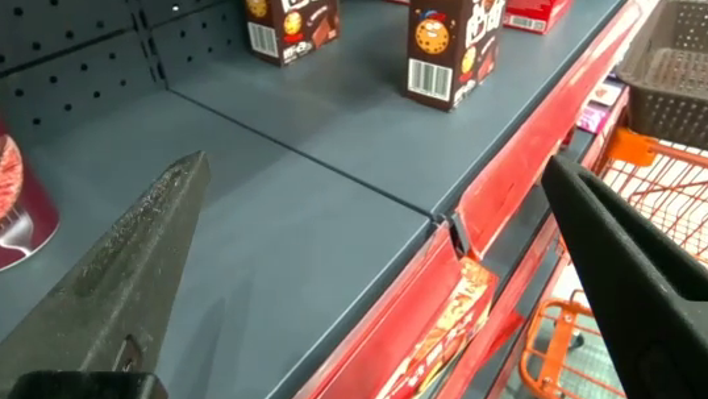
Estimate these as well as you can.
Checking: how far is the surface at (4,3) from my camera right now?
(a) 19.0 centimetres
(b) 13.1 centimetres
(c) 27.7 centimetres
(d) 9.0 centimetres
c

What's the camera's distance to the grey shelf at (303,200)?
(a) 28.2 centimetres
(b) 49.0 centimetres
a

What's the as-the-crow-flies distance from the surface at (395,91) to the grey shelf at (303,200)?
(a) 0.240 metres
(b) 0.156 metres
b

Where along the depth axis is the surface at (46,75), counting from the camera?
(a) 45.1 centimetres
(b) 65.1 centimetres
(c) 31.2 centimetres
c

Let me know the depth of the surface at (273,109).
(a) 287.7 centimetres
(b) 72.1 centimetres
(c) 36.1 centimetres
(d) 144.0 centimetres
c

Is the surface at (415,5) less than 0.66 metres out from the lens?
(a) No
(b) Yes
b

